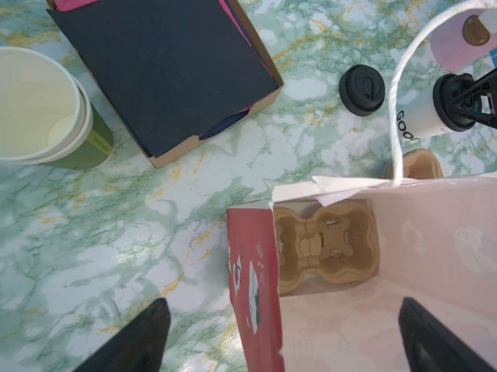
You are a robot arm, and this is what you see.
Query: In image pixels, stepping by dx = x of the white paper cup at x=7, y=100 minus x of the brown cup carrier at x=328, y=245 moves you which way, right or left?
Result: left
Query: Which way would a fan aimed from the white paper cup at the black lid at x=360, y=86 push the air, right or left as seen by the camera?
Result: right
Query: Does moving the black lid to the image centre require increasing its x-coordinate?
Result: no
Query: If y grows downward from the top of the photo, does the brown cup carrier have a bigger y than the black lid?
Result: yes
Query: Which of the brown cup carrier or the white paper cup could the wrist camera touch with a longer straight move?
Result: the brown cup carrier
